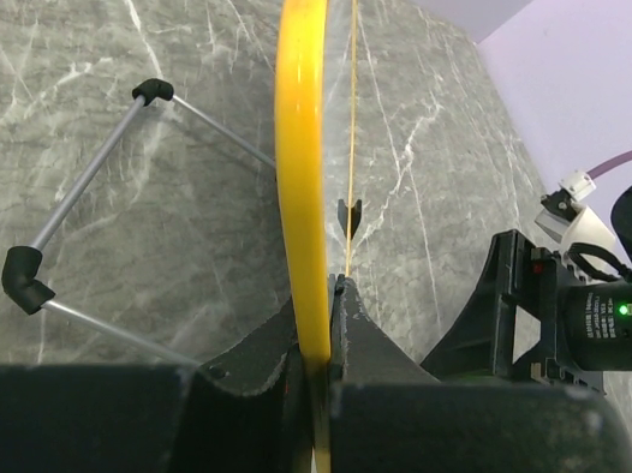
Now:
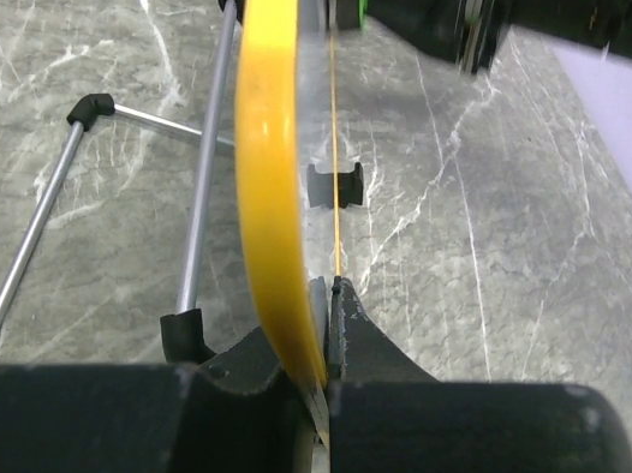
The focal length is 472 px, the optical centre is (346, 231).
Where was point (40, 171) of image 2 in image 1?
[59, 185]
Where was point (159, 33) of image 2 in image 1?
[152, 50]
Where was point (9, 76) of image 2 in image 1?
[21, 93]
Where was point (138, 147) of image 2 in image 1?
[143, 161]
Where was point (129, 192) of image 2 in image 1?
[139, 205]
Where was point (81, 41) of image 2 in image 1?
[83, 58]
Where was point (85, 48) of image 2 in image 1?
[88, 66]
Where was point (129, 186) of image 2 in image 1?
[138, 199]
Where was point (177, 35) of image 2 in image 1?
[168, 53]
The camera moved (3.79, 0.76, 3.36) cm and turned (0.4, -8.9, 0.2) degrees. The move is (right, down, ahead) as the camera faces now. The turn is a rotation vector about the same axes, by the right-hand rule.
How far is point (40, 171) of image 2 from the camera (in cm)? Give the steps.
Match in image 1: (59, 185)
Lens distortion: small
Corrected for the turn = (59, 185) rotated by (-0.4, 8.9, -0.2) degrees = (151, 192)
Disparity in x = 151 - 40 = 111 px
Pixels from centre = 151 - 346 = -195 px
Depth = (focal length * move right - pixels from centre * move ahead) / disparity = (472 * 3.79 - (-195) * 3.36) / 111 = (1788.88 - (-655.2)) / 111 = 2444.08 / 111 = 22.0 cm
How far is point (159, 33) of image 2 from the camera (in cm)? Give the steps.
Match in image 1: (152, 50)
Lens distortion: small
Corrected for the turn = (152, 50) rotated by (-0.4, 8.9, -0.2) degrees = (233, 63)
Disparity in x = 233 - 159 = 74 px
Pixels from centre = 233 - 346 = -113 px
Depth = (focal length * move right - pixels from centre * move ahead) / disparity = (472 * 3.79 - (-113) * 3.36) / 74 = (1788.88 - (-379.68)) / 74 = 2168.56 / 74 = 29.3 cm
